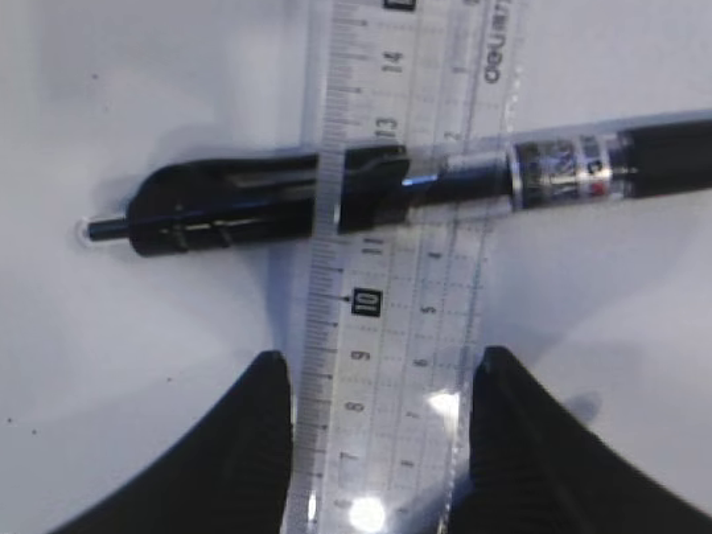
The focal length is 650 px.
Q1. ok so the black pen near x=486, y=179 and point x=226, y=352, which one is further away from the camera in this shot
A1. Point x=226, y=352, I'd say.

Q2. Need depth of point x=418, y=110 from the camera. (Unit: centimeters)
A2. The depth is 10.2 centimeters.

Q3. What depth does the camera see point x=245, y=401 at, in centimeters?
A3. Depth: 9.7 centimeters.

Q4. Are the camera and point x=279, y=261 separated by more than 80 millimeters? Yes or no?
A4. Yes

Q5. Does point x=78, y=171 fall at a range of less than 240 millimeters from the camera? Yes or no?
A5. Yes

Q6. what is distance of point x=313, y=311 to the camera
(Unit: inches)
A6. 4.5 inches or so.

